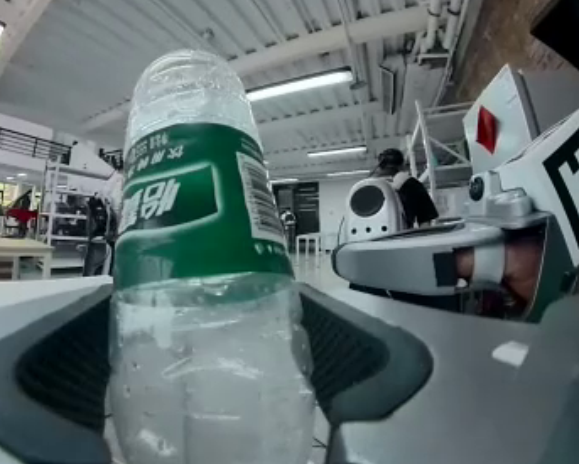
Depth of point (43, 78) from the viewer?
Its depth is about 1788 mm.

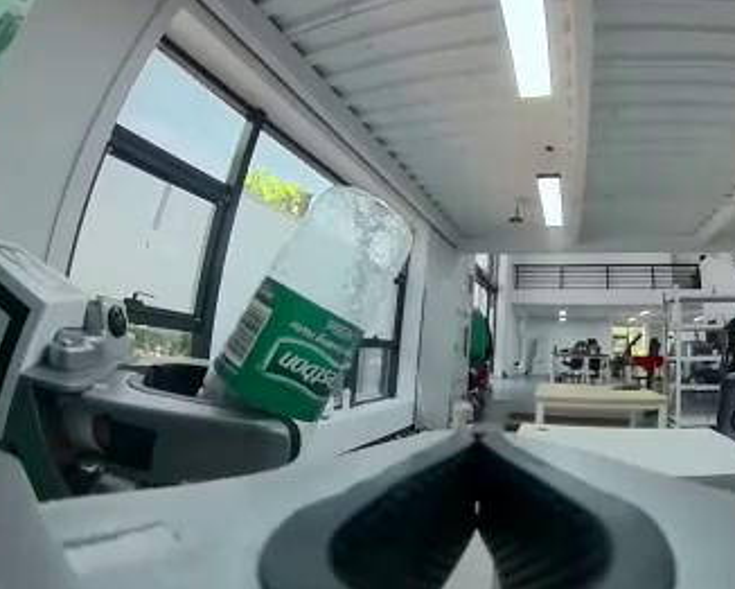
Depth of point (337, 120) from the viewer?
Its depth is about 2490 mm.

